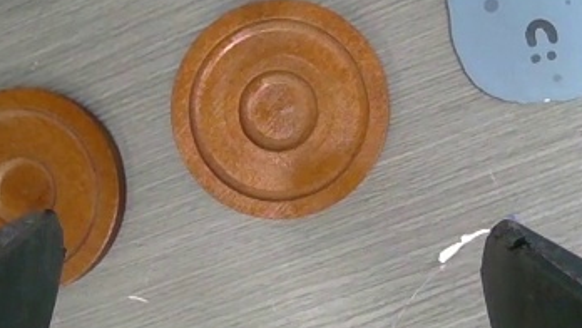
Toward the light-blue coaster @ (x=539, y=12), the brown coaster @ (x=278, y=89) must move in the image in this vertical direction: up.
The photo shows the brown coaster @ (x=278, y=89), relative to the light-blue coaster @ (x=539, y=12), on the left.
